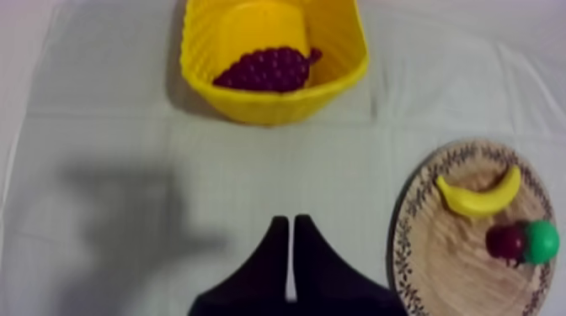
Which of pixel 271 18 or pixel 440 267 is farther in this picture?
pixel 271 18

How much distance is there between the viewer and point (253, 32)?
0.441 meters

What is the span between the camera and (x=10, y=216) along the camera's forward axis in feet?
1.133

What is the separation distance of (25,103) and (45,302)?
0.989 ft

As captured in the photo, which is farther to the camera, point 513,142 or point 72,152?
point 513,142

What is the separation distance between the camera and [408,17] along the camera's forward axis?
0.484 metres

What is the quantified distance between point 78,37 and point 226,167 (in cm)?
33.6

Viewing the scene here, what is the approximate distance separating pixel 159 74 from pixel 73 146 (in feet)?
0.521

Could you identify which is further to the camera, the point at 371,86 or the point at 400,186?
the point at 371,86

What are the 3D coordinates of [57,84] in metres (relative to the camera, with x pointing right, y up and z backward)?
(-0.345, 0.117, -0.402)

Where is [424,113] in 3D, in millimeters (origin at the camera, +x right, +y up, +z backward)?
(205, 68, -438)

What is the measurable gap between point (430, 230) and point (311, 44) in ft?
0.995

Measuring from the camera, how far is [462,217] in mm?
401

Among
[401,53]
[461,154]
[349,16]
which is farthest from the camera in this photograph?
[401,53]

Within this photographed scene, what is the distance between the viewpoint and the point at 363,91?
438mm

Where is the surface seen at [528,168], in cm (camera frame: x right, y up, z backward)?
(40.3, -1.3, -42.3)

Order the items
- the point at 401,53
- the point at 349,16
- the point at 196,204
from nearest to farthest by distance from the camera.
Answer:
the point at 349,16 < the point at 196,204 < the point at 401,53

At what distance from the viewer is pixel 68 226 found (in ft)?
1.161

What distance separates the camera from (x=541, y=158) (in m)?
0.442

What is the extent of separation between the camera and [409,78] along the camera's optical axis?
0.452 m

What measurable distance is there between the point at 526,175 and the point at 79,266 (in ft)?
2.201

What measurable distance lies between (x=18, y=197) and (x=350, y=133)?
483 mm

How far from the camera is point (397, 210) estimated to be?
39.8 cm
